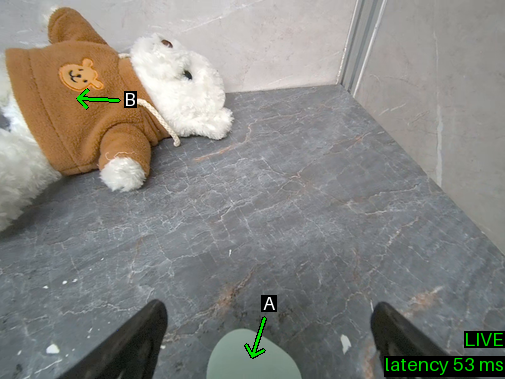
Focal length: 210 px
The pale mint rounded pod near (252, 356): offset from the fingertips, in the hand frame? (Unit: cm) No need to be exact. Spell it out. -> One centimetre to the left / six centimetres down / one centimetre forward.
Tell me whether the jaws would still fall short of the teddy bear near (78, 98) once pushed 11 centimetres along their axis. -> Yes.
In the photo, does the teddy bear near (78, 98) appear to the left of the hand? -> Yes.
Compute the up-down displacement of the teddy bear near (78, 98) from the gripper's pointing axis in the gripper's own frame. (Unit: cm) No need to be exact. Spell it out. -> Seven centimetres up.
